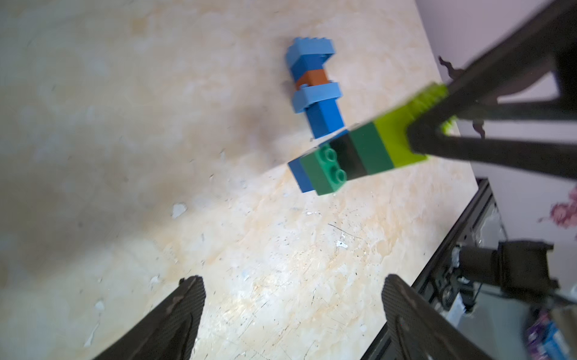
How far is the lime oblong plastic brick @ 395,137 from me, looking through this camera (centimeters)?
Approximately 11.2 centimeters.
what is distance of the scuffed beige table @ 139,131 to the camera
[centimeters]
Approximately 18.0 centimeters.
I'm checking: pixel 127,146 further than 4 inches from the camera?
Yes.
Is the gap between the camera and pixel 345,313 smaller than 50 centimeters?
Yes.
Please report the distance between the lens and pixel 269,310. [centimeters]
Approximately 21.8 centimeters.
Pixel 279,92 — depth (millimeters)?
Approximately 261 millimeters.
